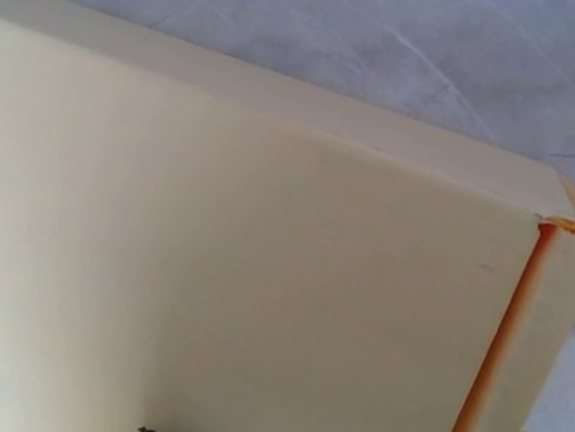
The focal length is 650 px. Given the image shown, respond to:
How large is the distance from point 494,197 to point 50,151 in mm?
56

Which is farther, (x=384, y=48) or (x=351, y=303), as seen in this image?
(x=384, y=48)

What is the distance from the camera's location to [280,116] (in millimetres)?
77

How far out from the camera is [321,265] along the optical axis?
79mm

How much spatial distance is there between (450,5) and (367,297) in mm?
55

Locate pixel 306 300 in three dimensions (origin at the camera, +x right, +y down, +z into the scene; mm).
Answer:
(2, 10, 80)

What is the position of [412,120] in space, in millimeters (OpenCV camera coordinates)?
(21, -16, 107)

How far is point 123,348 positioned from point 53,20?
4.8 cm

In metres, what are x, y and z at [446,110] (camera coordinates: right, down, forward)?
(0.027, -0.018, 0.109)

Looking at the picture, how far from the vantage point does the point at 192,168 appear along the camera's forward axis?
3.17 inches

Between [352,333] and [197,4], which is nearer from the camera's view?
[352,333]

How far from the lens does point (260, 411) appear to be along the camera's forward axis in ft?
0.281

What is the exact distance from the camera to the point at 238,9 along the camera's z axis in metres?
0.117

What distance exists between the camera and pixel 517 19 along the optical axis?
0.339 ft

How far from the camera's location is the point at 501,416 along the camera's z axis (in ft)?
0.254

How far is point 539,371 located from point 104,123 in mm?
61

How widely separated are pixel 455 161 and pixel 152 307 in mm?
44

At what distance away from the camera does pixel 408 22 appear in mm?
108

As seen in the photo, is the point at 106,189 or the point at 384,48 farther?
the point at 384,48

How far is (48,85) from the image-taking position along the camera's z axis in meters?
0.084

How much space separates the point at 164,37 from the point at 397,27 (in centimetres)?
4.1
